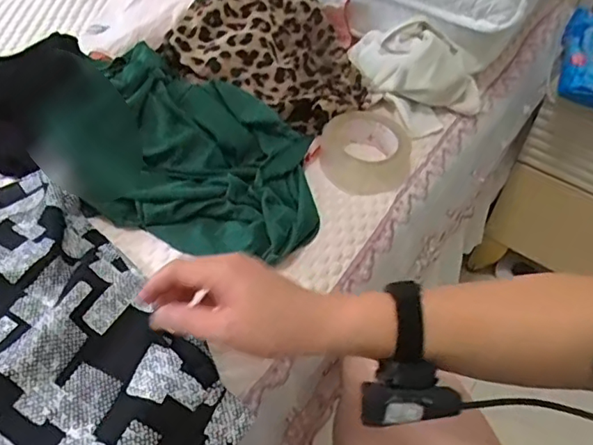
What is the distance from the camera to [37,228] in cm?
57.7

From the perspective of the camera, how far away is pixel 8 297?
20.06 inches

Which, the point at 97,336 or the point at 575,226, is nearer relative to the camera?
the point at 97,336

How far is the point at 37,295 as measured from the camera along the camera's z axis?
0.513m

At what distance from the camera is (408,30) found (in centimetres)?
74.6

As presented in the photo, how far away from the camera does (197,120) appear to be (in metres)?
0.660

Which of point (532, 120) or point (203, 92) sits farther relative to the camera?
point (532, 120)

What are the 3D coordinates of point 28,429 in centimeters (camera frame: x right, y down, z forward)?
(-20.8, 16.0, 43.0)

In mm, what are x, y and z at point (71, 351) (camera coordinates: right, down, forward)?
(-192, 110, 473)

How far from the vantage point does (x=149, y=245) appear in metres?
0.578

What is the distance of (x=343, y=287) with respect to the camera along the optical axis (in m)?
0.603

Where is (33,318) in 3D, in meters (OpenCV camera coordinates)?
(-0.235, 0.085, 0.495)

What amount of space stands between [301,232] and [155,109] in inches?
9.02

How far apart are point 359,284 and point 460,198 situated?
0.300 metres

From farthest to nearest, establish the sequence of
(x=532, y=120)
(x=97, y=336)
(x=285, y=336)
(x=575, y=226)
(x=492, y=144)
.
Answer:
(x=575, y=226), (x=532, y=120), (x=492, y=144), (x=97, y=336), (x=285, y=336)

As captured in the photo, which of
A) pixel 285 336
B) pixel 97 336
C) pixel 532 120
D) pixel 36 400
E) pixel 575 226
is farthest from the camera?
pixel 575 226

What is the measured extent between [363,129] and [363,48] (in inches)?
5.35

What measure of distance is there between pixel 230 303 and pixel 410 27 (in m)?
0.511

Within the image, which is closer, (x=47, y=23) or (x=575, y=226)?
(x=47, y=23)

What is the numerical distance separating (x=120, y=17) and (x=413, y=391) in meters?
0.703

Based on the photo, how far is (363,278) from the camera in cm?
61.6

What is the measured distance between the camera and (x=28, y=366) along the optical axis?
45.1 centimetres

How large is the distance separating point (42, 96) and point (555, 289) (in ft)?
1.973
